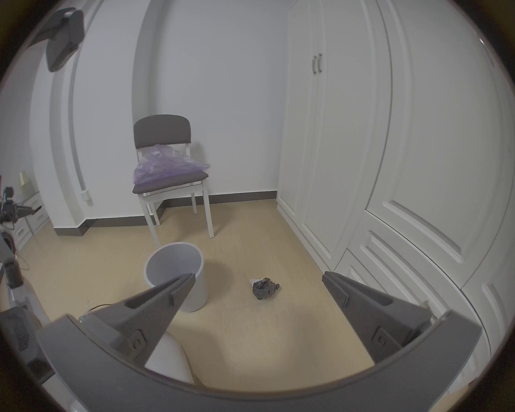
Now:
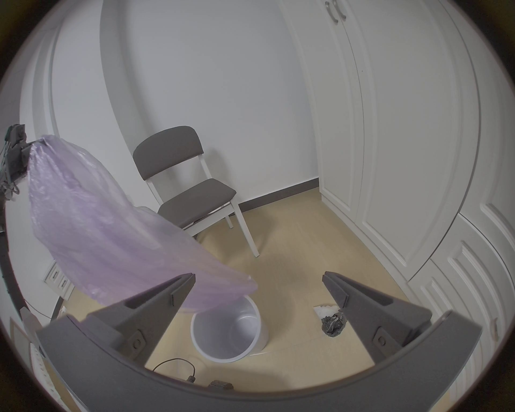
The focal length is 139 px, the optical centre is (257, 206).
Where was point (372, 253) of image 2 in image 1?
[307, 251]
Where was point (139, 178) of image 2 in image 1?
[133, 146]
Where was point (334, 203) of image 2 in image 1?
[285, 209]
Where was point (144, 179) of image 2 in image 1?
[136, 147]
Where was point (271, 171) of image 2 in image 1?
[240, 174]
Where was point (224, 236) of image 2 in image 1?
[187, 218]
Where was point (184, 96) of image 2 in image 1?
[190, 93]
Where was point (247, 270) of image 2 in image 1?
[201, 246]
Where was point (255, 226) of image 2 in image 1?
[216, 216]
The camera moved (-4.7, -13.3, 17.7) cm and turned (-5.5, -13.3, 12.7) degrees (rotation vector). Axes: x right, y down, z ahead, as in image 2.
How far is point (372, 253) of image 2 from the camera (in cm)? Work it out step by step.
Match in image 1: (307, 251)
Lens distortion: too large to triangulate
Depth by eye ≈ 57.3 cm
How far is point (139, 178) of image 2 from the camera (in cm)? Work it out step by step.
Match in image 1: (133, 146)
Lens distortion: too large to triangulate
Depth by eye ≈ 64.9 cm
